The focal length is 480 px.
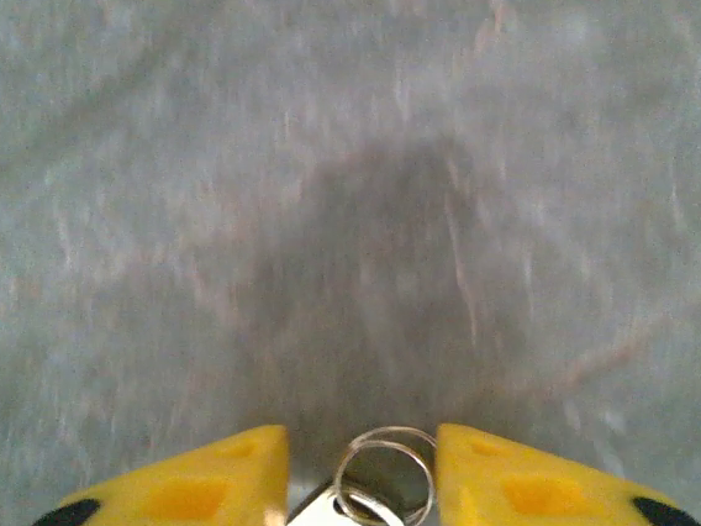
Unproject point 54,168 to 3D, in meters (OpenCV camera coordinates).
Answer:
(-0.058, -0.018, 0.095)

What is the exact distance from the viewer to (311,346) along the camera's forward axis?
95 millimetres

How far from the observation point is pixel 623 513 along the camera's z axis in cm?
6.0

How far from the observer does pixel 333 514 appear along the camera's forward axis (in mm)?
98

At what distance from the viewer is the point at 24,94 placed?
0.09 metres

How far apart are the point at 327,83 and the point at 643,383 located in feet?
0.27

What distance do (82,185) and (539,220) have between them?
8.8 centimetres

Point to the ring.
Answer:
(385, 474)

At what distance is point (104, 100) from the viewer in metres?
0.09

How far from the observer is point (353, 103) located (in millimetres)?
88

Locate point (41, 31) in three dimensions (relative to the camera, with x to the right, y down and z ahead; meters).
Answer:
(-0.058, -0.043, 0.091)

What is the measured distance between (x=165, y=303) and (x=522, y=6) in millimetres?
86

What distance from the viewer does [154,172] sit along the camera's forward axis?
0.305 ft

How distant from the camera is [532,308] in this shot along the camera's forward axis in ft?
0.29

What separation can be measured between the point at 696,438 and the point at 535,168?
6.1cm

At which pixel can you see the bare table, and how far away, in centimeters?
(357, 159), 8.9 centimeters
